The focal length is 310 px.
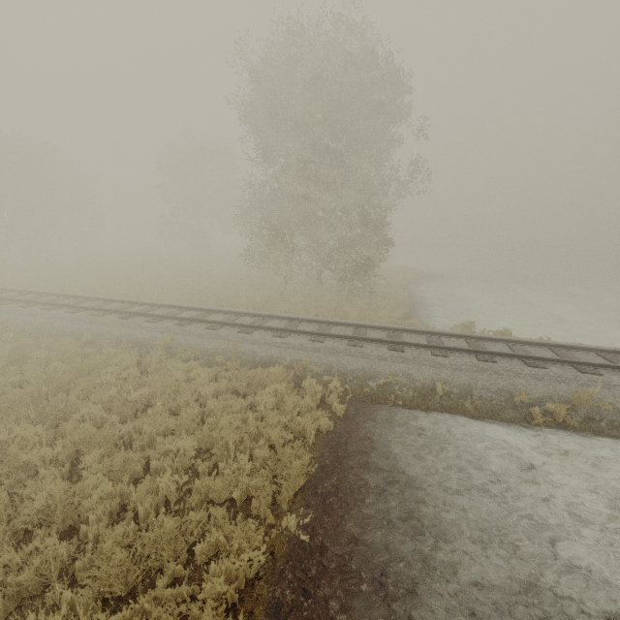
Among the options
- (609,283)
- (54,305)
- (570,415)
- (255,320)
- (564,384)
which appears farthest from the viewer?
(609,283)

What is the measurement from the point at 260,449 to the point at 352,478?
6.21ft

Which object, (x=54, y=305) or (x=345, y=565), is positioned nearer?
(x=345, y=565)

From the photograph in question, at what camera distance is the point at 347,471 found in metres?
6.22

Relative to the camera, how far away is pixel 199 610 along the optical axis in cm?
363

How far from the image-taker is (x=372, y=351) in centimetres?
1048

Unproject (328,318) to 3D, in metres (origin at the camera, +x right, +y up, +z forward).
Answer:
(0.90, -0.39, 14.72)

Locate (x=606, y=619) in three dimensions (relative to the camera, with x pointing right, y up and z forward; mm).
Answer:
(3880, -4044, 4051)

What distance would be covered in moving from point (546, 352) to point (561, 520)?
23.1ft

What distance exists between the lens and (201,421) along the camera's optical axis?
298 inches

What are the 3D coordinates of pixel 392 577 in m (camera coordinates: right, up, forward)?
(1.17, -3.77, 4.37)

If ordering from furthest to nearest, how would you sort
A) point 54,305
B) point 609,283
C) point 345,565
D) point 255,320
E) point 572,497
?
point 609,283
point 54,305
point 255,320
point 572,497
point 345,565

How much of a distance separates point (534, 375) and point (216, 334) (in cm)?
1053

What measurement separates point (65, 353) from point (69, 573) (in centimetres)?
794

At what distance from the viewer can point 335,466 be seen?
6320 millimetres

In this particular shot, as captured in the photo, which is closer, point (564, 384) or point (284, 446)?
point (284, 446)

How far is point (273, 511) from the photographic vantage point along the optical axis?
5.25 m

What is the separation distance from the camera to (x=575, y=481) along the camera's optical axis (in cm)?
636

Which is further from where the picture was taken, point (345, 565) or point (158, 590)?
point (345, 565)

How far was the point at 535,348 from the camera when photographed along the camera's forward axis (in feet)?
36.7

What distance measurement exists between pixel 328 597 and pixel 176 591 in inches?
77.2

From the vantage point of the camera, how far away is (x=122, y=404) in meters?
7.50
